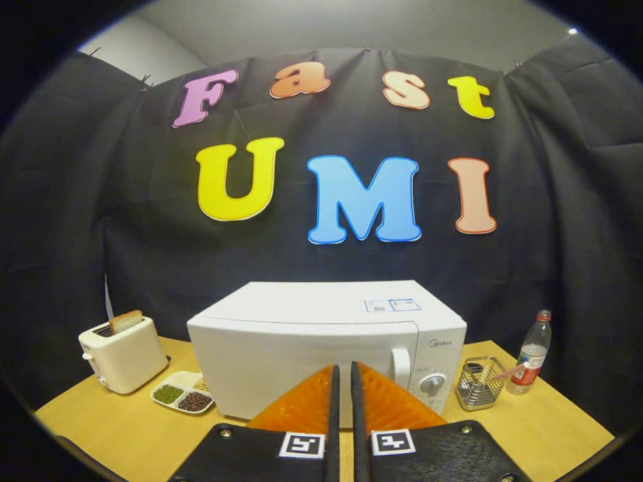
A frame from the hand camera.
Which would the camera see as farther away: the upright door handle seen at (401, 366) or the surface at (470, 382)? surface at (470, 382)
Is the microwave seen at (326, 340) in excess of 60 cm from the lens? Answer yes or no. No.
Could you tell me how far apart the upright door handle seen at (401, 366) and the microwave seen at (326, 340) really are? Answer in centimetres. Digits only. 10.2
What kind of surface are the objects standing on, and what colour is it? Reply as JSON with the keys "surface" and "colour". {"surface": "table", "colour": "light yellowish brown"}
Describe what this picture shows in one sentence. A gripper with orange fingers faces a white microwave on a table, with a toaster, a sectioned dish, a wire basket and a bottle around it, and colourful letters on a black curtain behind.
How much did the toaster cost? The photo can't tell us what the toaster cost.
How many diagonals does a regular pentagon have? A regular pentagon has five diagonals.
